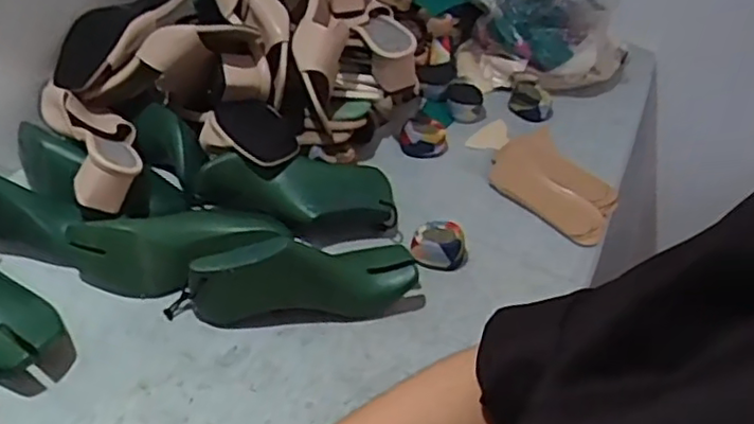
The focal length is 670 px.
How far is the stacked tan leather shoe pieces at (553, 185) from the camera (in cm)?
90.8
